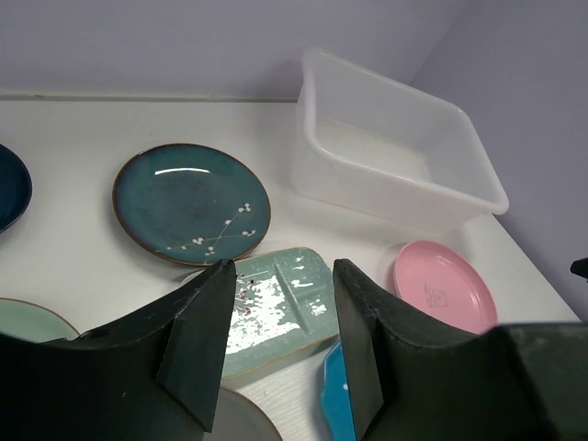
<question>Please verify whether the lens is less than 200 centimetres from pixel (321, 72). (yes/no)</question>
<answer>Yes</answer>
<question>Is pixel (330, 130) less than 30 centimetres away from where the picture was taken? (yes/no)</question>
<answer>No</answer>
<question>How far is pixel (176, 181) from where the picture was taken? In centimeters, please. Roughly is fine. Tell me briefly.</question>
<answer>I'd estimate 52 centimetres.</answer>
